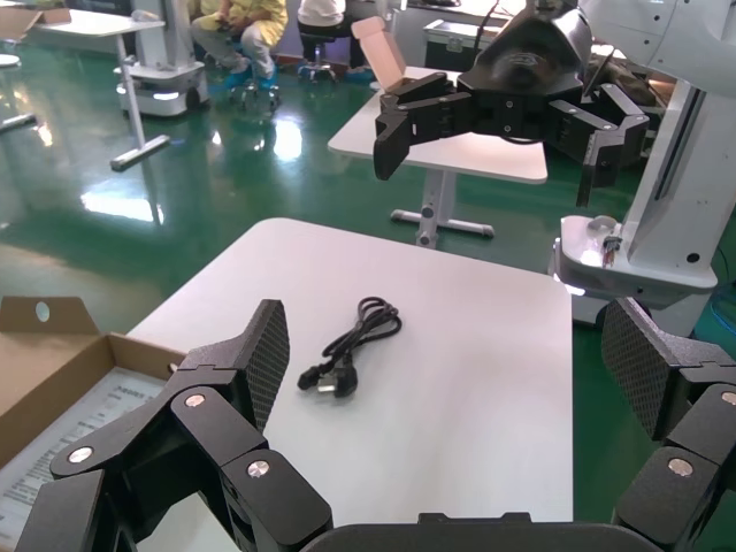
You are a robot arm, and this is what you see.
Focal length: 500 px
What is the depth value of the surface at (189, 244)? Give it in feet.
Answer:
Roughly 7.8 ft.
How far off is the surface at (299, 400) from whoever took this picture? Give it in feet.
Answer:
Roughly 2.1 ft.
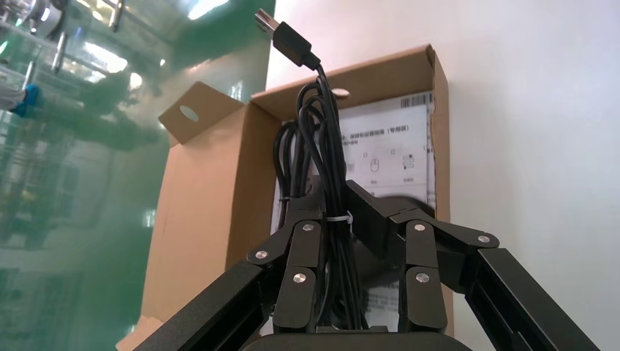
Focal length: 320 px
What is the depth value of the surface at (434, 108)? Give it in feet.
Answer:
Roughly 0.7 ft.
How far off is the surface at (211, 199) from whoever took this picture? Give it in feet.
Answer:
Roughly 1.1 ft.
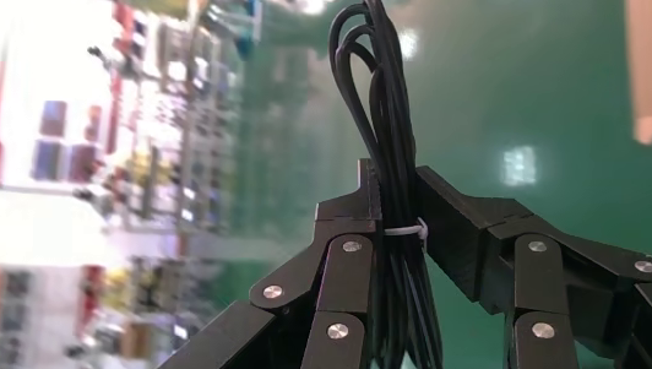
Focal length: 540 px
What is the depth value of the surface at (467, 26)? Give it in feet.
Answer:
Roughly 3.0 ft.
How far off is the surface at (38, 134) from whoever took this picture? Give it in feet.
Answer:
Roughly 16.4 ft.
